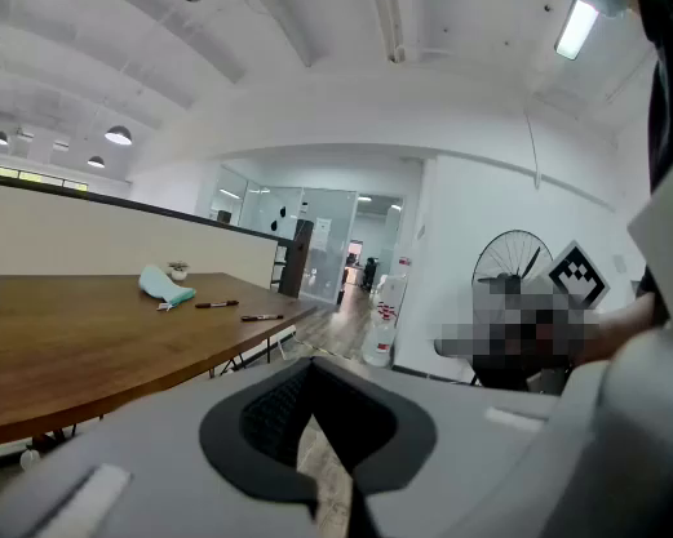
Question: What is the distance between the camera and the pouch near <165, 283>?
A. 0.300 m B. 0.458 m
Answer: B

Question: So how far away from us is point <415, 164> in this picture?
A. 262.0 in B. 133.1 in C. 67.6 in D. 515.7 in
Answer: B

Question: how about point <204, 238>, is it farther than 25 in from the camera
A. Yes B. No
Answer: A

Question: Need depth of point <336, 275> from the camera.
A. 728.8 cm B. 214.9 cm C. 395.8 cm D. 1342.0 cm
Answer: C

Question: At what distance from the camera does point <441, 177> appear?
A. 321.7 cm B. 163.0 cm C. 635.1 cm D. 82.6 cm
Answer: B

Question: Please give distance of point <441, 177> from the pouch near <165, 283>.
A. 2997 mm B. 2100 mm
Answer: B

